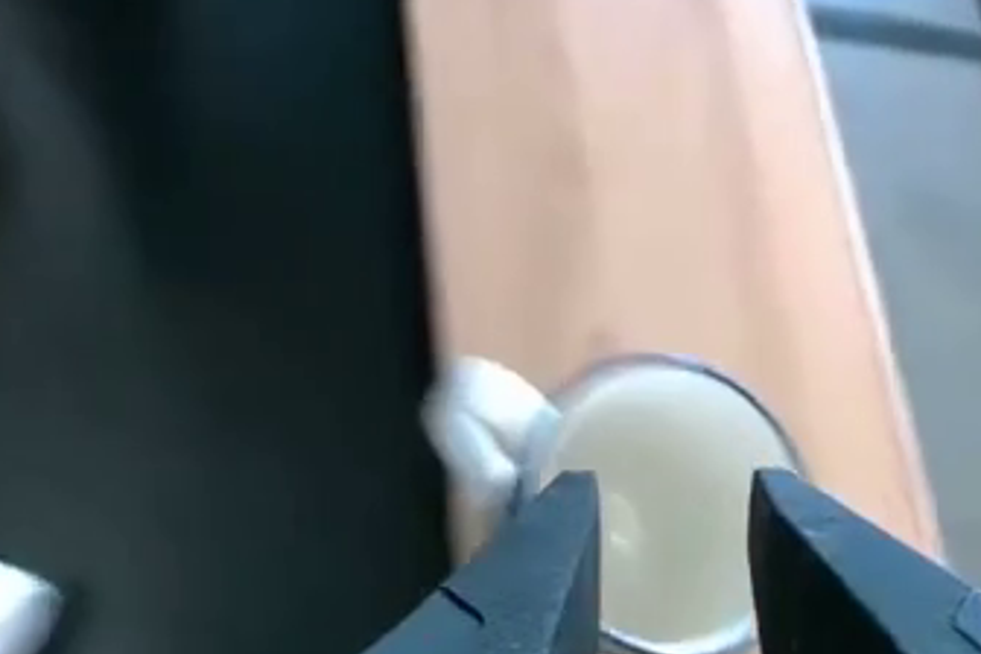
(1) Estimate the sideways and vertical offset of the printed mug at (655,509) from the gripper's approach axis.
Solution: 0.2 centimetres to the right and 7.1 centimetres down
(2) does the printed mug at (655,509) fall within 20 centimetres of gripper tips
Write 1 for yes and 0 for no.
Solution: 1
